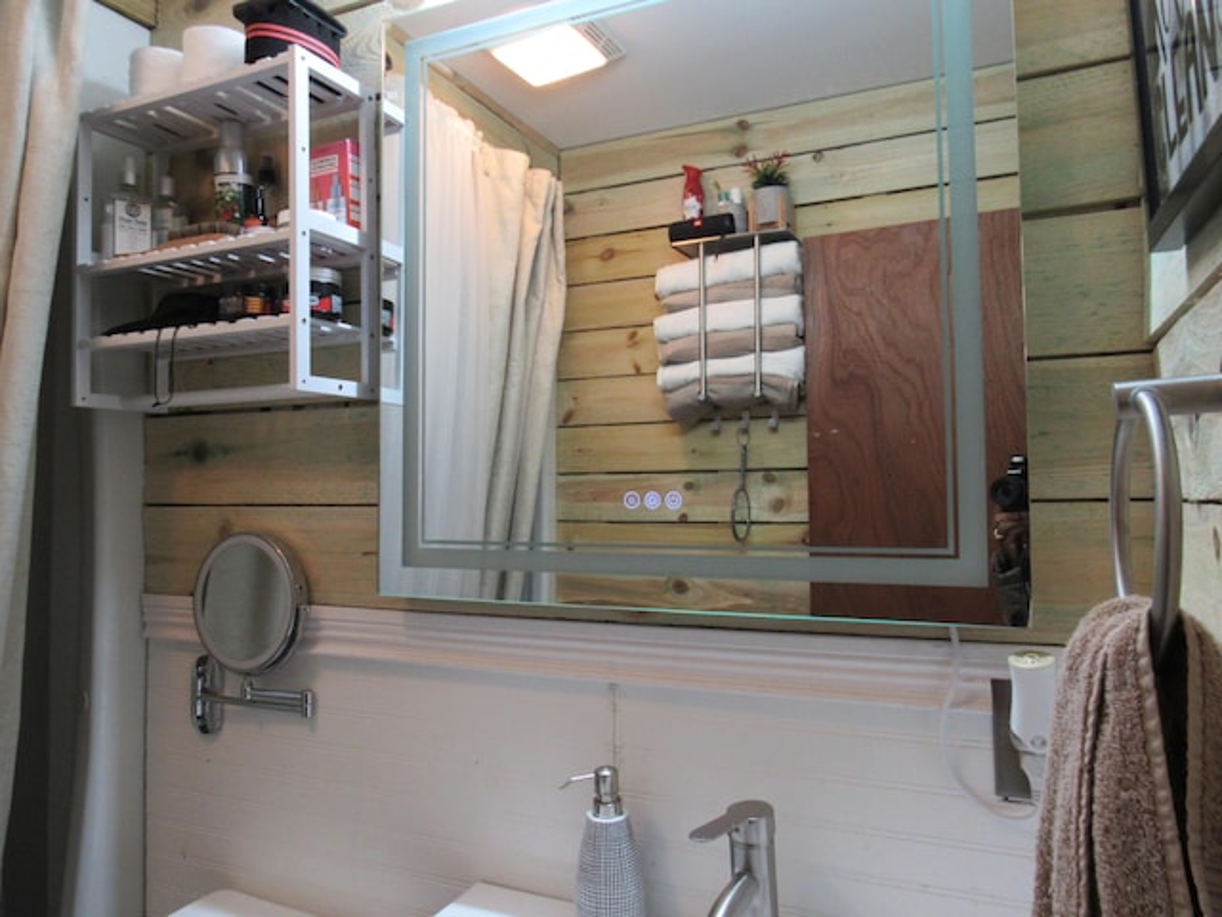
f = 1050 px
- how big is the toiletry bottle seen at column 231, row 174 lengthwise
Measure in metres. Format: JSON
- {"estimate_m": 0.13}
- From this vantage point, how far off is the toiletry bottle seen at column 231, row 174 (metres)? Format: JSON
- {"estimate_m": 1.37}
- will need to grip the red box on shelf, how wide is it
Measure in metres. Format: JSON
- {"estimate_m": 0.06}
- How wide is the toiletry bottle seen at column 231, row 174, for grasping purposes (metres)? Format: JSON
- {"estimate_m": 0.05}
